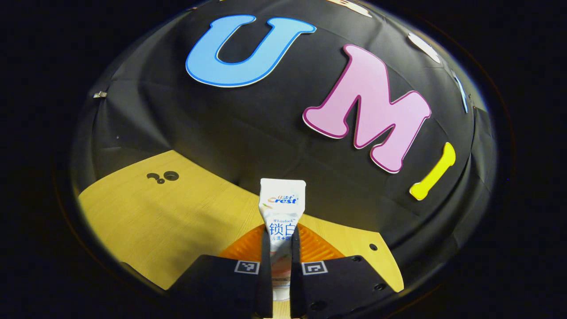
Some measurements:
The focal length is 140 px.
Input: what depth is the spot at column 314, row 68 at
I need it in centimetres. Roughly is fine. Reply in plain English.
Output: From where the picture was taken, the spot at column 314, row 68 is about 24 cm away.
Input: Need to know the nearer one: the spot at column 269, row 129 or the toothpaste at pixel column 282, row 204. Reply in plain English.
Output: Of the toothpaste at pixel column 282, row 204 and the spot at column 269, row 129, the one nearer the lens is the toothpaste at pixel column 282, row 204.
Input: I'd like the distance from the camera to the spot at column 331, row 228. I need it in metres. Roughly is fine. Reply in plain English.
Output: Looking through the camera, the spot at column 331, row 228 is about 0.47 m away.
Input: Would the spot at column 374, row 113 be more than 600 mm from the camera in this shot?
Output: No.
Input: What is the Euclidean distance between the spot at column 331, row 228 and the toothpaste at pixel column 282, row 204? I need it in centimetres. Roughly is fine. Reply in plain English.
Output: From the spot at column 331, row 228 to the toothpaste at pixel column 282, row 204 it is 45 cm.
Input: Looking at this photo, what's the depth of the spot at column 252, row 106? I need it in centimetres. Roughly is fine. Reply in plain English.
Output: The estimated depth of the spot at column 252, row 106 from the camera is 31 cm.
